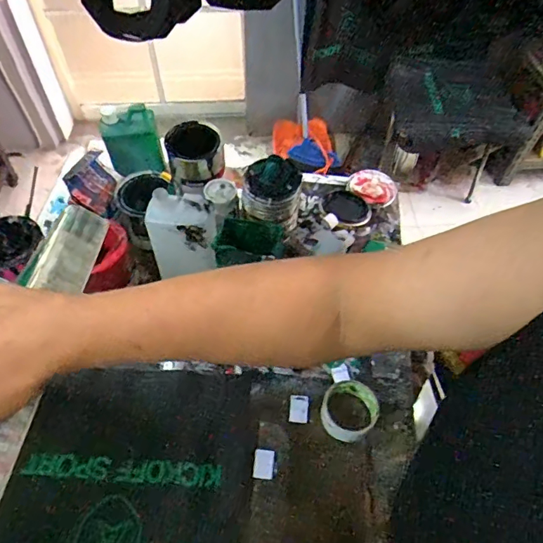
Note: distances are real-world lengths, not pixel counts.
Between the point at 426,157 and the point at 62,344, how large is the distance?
6.844 feet

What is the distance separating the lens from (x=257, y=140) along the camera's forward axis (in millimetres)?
2347

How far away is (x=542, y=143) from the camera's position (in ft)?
6.911

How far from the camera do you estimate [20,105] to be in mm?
2078

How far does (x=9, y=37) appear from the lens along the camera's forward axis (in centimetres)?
191.8

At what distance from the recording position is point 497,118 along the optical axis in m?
1.859

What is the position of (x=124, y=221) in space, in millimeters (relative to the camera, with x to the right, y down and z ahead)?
(-258, -89, 821)

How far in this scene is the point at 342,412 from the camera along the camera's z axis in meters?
0.748

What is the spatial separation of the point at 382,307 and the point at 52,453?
572mm

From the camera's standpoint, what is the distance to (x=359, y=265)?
1.258 feet

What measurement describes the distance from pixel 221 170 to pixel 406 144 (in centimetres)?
138.8

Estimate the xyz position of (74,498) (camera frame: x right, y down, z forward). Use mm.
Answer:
(-279, 322, 662)

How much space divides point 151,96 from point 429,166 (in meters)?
1.450

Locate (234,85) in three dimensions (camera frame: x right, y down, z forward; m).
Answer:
(-0.183, -0.915, 2.303)

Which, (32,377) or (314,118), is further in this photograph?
(314,118)

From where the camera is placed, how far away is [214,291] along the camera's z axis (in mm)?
364

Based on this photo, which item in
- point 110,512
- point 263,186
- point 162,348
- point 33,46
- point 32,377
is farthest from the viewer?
point 33,46

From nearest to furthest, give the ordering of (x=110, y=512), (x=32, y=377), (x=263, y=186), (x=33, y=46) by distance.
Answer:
(x=32, y=377), (x=110, y=512), (x=263, y=186), (x=33, y=46)

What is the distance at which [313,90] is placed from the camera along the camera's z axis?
1853mm

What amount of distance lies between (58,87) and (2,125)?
0.364 m

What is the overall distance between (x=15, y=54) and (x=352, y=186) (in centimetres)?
172.8

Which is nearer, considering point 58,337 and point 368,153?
point 58,337

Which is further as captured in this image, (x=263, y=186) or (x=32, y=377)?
(x=263, y=186)
